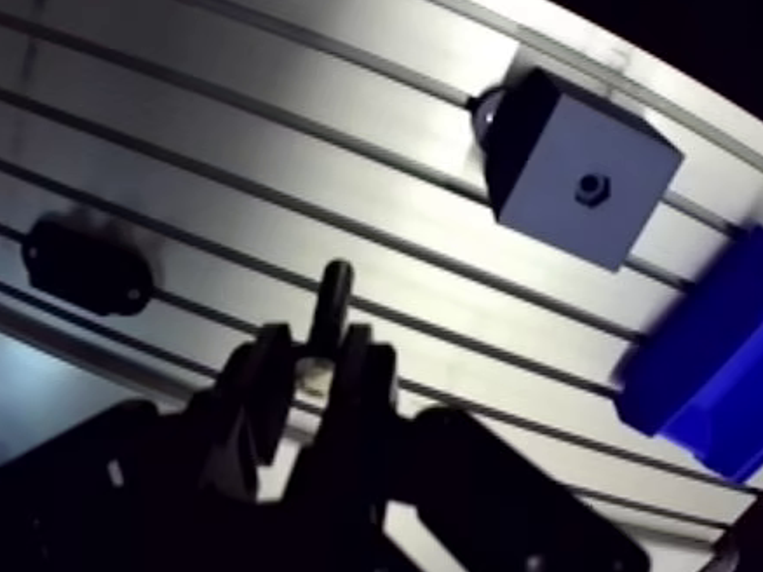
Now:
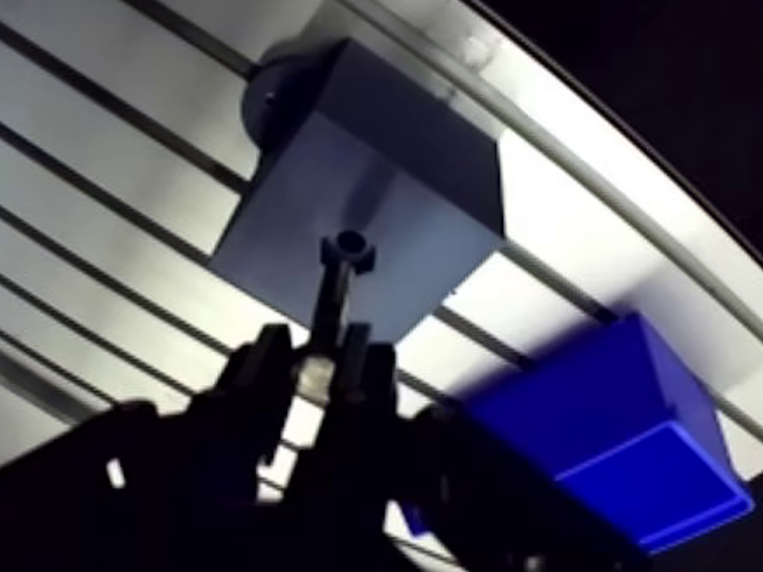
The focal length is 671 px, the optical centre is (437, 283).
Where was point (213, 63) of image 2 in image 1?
[442, 103]
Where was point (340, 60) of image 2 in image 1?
[547, 75]
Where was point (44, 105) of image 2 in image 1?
[302, 161]
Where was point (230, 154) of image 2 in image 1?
[463, 168]
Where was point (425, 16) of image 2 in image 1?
[581, 42]
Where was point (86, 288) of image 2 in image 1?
hidden
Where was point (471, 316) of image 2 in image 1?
[649, 257]
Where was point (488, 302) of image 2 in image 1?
[659, 243]
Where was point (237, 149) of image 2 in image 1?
[468, 163]
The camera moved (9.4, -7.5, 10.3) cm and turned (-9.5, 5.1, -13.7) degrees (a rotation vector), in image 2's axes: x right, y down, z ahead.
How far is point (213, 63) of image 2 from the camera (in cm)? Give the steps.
In image 1: (442, 103)
Lens distortion: too large to triangulate
Depth ≈ 25.0 cm
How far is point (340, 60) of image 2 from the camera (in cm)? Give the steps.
In image 1: (547, 75)
Lens distortion: too large to triangulate
Depth ≈ 22.0 cm
